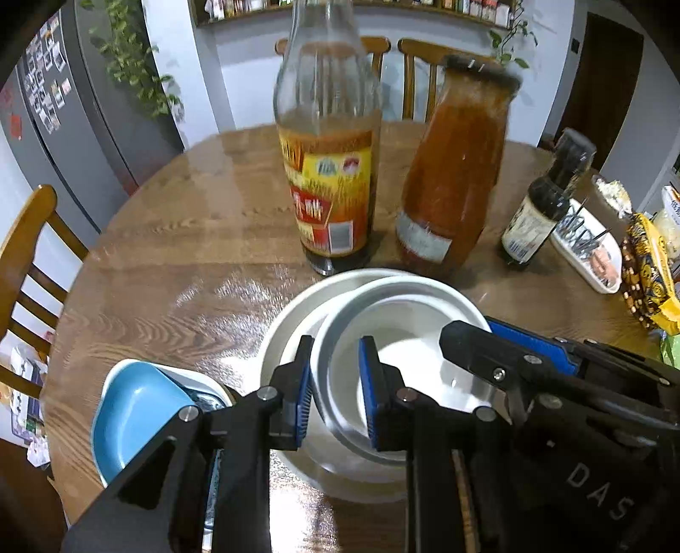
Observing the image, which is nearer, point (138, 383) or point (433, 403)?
point (433, 403)

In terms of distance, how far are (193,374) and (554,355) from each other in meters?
0.224

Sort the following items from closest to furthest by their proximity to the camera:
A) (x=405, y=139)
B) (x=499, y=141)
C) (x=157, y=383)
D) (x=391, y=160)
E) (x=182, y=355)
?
(x=499, y=141) → (x=157, y=383) → (x=182, y=355) → (x=391, y=160) → (x=405, y=139)

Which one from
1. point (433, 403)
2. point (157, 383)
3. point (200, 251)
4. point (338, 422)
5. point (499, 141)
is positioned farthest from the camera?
point (200, 251)

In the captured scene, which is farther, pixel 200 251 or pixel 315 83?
pixel 200 251

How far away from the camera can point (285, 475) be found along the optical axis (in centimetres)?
15.0

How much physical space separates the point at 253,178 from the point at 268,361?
279 millimetres

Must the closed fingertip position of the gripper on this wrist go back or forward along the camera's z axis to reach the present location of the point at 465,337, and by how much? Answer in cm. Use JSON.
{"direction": "back", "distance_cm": 3.4}

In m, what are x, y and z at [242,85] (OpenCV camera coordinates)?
(-0.488, -0.954, 0.963)

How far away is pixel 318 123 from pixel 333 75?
2.7 centimetres

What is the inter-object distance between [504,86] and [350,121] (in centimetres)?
9.3

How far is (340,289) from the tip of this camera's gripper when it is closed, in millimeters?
49

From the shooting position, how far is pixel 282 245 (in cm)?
26.6

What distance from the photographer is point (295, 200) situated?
0.174 m

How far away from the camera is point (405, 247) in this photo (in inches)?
8.56

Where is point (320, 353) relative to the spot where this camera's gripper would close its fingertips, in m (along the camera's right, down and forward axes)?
(-0.009, -0.003, -0.025)

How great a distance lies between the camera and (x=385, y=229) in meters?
0.273

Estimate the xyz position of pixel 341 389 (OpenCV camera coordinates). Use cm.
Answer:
(0.0, 5.1, 11.3)

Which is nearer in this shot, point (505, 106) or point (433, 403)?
point (433, 403)

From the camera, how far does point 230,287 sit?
239 millimetres

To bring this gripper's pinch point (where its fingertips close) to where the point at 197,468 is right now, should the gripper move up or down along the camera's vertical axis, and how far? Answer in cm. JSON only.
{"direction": "down", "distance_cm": 1.6}

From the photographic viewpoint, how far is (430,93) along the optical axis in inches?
33.06

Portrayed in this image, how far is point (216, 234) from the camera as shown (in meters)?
0.279

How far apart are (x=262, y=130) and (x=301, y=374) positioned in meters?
0.479

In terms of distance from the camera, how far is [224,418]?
68 millimetres

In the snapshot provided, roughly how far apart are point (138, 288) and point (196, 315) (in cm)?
10.6

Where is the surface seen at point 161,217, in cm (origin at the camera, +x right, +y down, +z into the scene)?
(-26.1, -8.8, 30.6)
